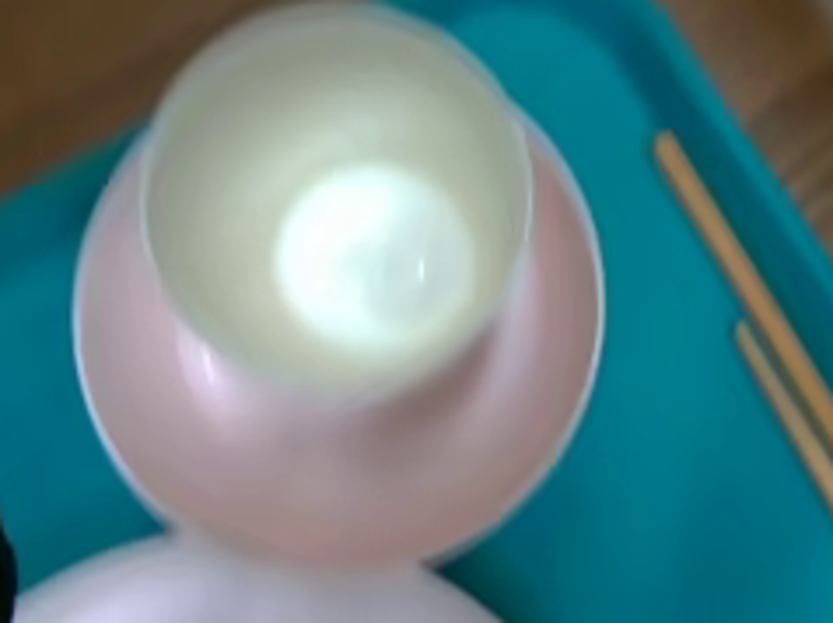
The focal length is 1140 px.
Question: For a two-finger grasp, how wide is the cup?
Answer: roughly 0.076 m

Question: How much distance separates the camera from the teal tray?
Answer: roughly 0.294 m

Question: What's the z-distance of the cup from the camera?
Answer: roughly 0.230 m

